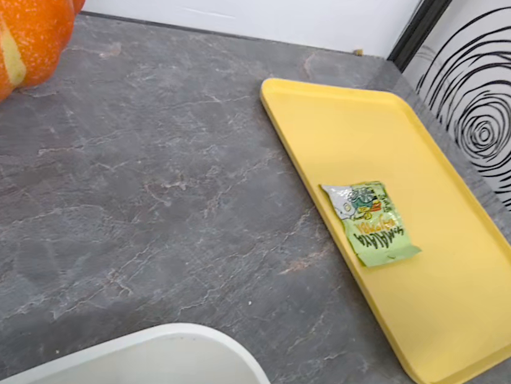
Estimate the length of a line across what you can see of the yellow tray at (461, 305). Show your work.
Real span ≈ 37.9 cm
Opposite edges: (337, 87), (493, 365)
Span in pixels = √((493 - 337)² + (365 - 87)²) = 319 px
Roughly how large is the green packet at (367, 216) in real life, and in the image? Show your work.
Real span ≈ 9.0 cm
Opposite edges: (350, 185), (393, 261)
Span in pixels = √((393 - 350)² + (261 - 185)²) = 87 px
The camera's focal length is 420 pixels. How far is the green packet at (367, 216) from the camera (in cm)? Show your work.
Distance = focal length × real span / span in pixels = 420 × 9.0 / 87 = 43.4 cm
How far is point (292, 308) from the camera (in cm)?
35.1
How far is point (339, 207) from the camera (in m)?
0.437
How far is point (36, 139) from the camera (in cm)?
33.0
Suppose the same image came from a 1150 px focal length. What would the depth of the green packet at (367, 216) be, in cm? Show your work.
Distance = focal length × real span / span in pixels = 1150 × 9.0 / 87 = 119.0 cm
